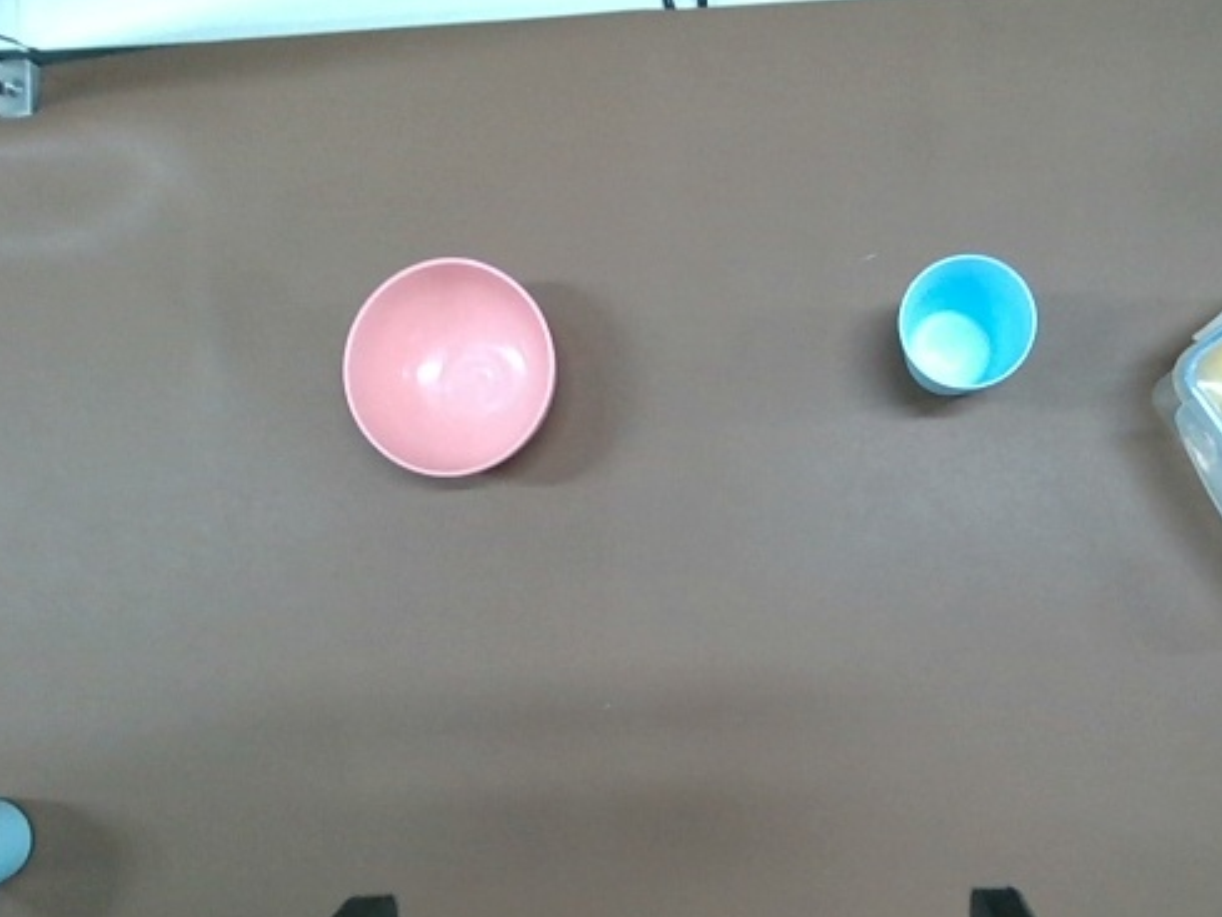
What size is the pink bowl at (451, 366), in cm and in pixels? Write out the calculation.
Physical size: about 13.2 cm
Edge pixels: (374, 292), (524, 443)
Size in the image = sqrt((524 - 374)^2 + (443 - 292)^2) = 213 px
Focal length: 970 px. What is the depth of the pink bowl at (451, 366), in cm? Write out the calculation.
Depth = focal length * physical size / size in the image = 970 * 13.2 / 213 = 60.1 cm
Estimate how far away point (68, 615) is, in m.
0.666
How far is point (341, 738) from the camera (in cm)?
64.9
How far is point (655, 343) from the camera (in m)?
0.636
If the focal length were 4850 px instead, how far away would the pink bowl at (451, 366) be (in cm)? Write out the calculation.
Depth = focal length * physical size / size in the image = 4850 * 13.2 / 213 = 300.6 cm
